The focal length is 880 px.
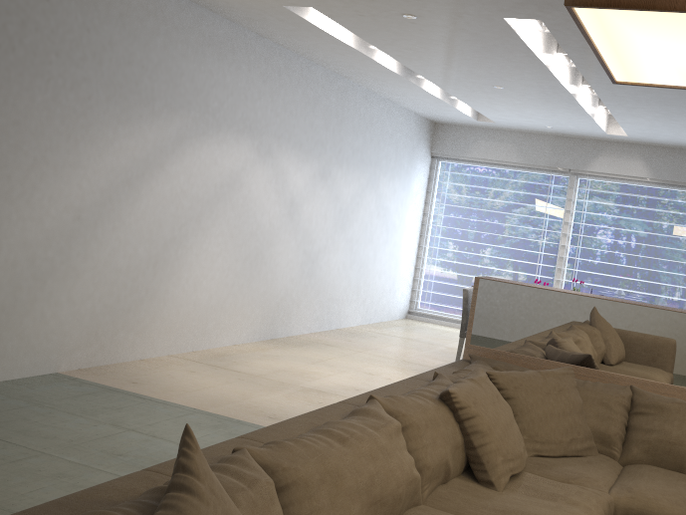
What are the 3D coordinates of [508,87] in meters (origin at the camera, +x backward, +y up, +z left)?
(-7.53, 1.48, -1.44)

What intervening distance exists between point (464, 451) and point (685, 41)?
151cm

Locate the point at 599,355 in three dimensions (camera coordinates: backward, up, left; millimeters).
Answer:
(-3948, -439, -1157)

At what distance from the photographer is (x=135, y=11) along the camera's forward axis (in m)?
5.54

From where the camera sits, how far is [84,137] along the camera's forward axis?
17.4 ft

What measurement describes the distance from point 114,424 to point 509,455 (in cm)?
227

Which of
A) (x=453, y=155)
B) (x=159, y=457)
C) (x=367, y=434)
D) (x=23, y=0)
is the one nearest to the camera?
(x=367, y=434)

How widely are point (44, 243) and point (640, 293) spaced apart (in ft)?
23.4

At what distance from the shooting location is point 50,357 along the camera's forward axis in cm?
538

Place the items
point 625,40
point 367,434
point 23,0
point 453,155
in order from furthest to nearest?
point 453,155 → point 23,0 → point 625,40 → point 367,434

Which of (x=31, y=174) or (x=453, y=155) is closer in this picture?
(x=31, y=174)

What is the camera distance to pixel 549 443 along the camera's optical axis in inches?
134

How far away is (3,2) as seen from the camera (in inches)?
181

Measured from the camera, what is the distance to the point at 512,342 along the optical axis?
13.5 ft

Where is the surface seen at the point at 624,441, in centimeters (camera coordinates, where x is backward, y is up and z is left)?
(-362, -76, -116)

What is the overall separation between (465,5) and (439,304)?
21.4 feet

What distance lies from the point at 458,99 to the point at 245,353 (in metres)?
3.44

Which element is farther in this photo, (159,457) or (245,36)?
(245,36)

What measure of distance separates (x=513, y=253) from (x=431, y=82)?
11.5 ft

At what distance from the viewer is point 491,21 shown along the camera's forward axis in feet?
17.3

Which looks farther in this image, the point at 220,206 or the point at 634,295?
the point at 634,295

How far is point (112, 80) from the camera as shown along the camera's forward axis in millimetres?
5449

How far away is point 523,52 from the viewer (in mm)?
6004
